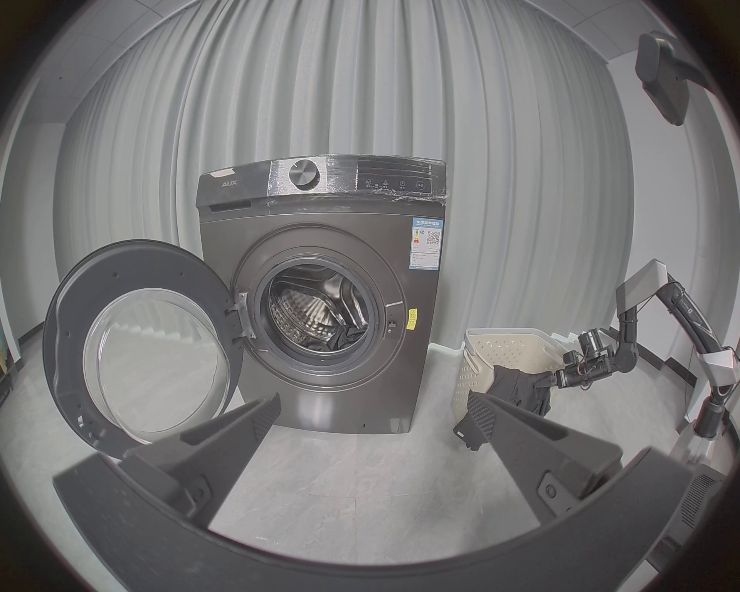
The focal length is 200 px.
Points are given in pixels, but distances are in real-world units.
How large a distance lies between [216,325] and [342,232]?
361mm

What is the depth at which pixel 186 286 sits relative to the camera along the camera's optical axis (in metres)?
0.316

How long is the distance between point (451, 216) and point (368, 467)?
3.800 ft

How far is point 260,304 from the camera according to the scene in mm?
477

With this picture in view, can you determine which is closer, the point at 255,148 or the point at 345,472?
the point at 345,472

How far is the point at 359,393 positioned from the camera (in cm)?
55.7

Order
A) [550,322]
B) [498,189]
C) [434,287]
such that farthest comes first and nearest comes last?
[550,322] > [498,189] > [434,287]

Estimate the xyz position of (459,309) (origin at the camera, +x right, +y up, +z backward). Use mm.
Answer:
(510, -87, -1086)

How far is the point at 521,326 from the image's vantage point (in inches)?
45.90

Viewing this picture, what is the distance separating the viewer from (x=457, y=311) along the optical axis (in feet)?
3.593

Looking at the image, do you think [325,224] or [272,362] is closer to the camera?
[325,224]

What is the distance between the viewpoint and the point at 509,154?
2.563 ft

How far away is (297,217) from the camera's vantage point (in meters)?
0.400

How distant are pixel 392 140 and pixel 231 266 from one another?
2.791ft

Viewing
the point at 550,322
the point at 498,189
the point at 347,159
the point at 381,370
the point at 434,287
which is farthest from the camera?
the point at 550,322

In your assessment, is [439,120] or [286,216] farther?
[439,120]

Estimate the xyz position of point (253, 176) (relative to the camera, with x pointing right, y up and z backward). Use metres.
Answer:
(-0.258, 0.263, -0.367)

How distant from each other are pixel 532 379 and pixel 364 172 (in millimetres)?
705

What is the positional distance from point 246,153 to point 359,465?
1.431m

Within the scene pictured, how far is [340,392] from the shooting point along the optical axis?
55.7 cm

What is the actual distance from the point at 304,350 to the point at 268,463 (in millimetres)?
418

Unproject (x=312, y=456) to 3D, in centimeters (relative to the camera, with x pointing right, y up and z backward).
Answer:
(-19.4, -54.6, -54.4)

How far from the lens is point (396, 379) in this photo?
541 mm
